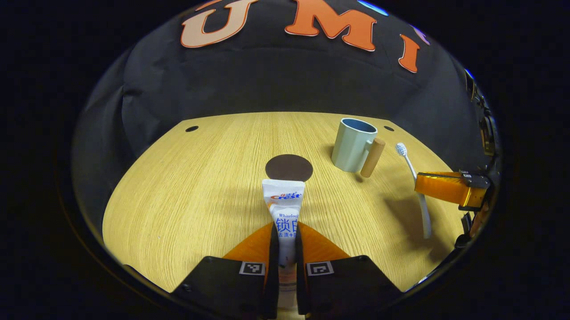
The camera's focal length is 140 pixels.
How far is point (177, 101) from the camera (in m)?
0.395
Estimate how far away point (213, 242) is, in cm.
14.4
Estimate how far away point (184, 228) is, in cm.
15.1
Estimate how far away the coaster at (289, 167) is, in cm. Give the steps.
Real size ≈ 8.9 cm
Edge pixels: (265, 165), (312, 169)
Apparent size = sqrt((312 - 265)^2 + (169 - 165)^2) = 47 px
Distance = focal length * real size / apparent size = 140 * 8.9 / 47 = 26.5 cm
